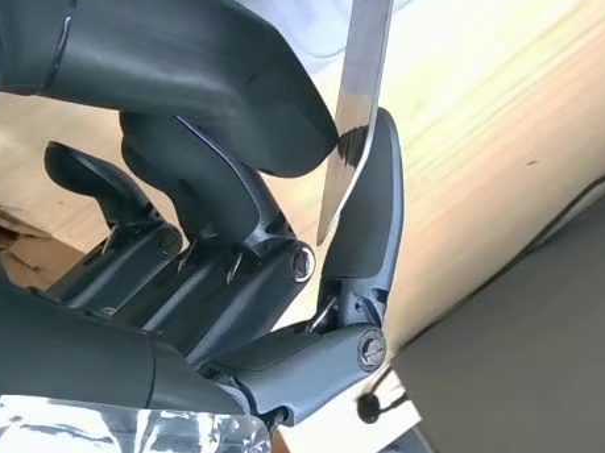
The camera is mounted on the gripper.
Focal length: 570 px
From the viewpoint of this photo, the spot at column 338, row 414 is 0.498 m away.
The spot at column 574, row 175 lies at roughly 0.379 m from the camera.
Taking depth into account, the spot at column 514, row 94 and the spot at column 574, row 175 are 0.117 m apart.
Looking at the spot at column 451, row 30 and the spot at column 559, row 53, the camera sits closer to the spot at column 451, row 30.
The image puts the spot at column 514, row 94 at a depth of 0.295 m.
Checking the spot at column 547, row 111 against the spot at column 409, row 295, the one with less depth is the spot at column 547, row 111.
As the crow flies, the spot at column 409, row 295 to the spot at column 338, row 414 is 0.162 m.
